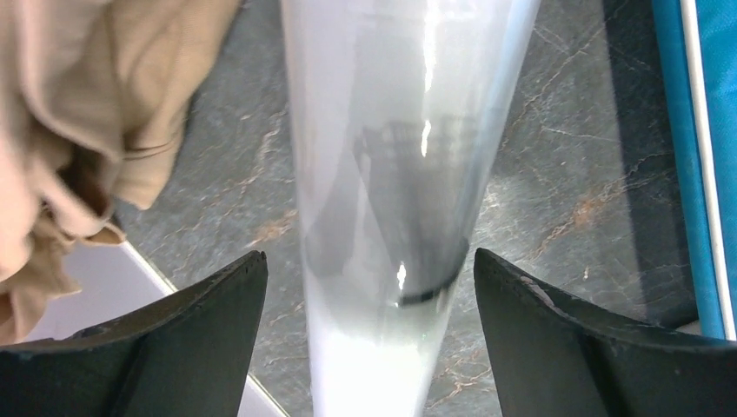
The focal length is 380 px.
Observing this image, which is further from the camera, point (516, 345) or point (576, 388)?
point (516, 345)

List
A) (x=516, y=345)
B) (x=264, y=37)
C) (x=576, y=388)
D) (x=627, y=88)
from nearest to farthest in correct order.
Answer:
(x=576, y=388) < (x=516, y=345) < (x=627, y=88) < (x=264, y=37)

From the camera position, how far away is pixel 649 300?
0.600 feet

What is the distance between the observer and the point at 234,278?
0.11 m

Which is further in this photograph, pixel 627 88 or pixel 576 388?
pixel 627 88

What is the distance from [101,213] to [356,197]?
116 millimetres

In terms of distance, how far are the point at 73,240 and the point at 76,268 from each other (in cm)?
5.6

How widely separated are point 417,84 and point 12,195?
6.71 inches

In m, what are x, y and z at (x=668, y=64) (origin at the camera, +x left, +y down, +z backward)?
(-0.090, -0.044, -0.113)

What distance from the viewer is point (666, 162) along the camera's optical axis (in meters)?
0.15

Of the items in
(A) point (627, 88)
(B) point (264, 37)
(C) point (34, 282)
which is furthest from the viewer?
(C) point (34, 282)

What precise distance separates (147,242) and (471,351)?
0.726ft

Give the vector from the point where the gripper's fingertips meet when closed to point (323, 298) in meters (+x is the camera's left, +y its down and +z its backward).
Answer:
(0.020, 0.020, -0.012)

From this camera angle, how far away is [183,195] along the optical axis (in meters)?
0.22

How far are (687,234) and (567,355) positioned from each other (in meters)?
0.10

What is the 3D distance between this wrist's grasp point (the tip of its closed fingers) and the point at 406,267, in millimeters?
15

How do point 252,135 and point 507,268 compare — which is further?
point 252,135

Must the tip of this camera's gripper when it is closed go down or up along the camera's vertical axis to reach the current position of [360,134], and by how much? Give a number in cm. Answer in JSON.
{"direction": "up", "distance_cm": 4.5}

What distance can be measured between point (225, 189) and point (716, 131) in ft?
0.68

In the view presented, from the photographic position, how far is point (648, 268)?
0.570 ft

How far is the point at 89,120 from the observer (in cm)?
14.1

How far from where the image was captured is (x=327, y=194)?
0.472 feet

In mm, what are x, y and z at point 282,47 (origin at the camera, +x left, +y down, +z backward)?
(39, -68, -158)

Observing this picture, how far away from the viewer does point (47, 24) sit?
10.3cm

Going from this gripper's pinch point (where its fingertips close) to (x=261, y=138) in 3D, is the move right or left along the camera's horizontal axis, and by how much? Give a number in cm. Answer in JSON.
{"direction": "left", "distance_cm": 5.4}

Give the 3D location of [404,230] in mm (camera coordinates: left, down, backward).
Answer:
(-11, 8, -140)

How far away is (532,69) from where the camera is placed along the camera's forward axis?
141 mm
